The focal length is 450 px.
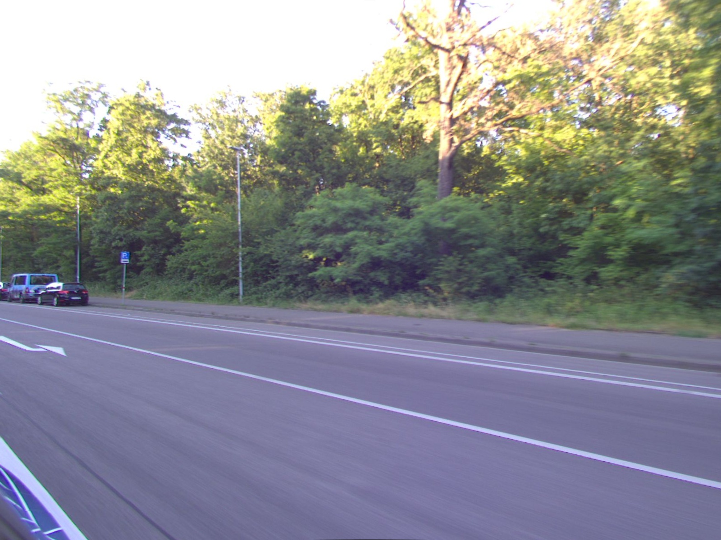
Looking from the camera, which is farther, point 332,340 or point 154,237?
point 154,237

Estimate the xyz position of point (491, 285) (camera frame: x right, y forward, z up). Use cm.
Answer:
(545, 1849, -64)

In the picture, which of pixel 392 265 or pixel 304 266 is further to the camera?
pixel 304 266

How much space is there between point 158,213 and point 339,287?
20.1 metres

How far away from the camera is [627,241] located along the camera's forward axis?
16.4 metres

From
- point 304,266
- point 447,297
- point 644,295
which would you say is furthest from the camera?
point 304,266

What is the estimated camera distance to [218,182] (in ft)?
99.5

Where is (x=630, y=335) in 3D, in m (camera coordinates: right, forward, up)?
(7.11, 11.64, -1.67)

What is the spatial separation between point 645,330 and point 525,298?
4.75 metres

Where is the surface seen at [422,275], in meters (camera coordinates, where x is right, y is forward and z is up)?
(3.04, 22.06, -0.26)

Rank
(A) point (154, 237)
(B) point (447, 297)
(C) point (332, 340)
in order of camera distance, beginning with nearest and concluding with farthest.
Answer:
1. (C) point (332, 340)
2. (B) point (447, 297)
3. (A) point (154, 237)

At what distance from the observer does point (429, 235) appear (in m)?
17.6

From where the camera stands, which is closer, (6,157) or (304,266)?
(304,266)

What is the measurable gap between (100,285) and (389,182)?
27.8 meters

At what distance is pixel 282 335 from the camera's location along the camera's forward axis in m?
13.6

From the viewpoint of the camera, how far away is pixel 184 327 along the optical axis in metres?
15.7

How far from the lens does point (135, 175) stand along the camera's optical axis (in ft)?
114

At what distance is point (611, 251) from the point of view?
1727 centimetres

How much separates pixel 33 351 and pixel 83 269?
39350 mm

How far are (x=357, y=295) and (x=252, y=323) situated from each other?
5.48 meters

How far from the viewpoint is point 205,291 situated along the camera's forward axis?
30.3 meters

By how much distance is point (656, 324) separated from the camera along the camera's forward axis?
12295 mm

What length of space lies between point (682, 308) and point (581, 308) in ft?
8.77
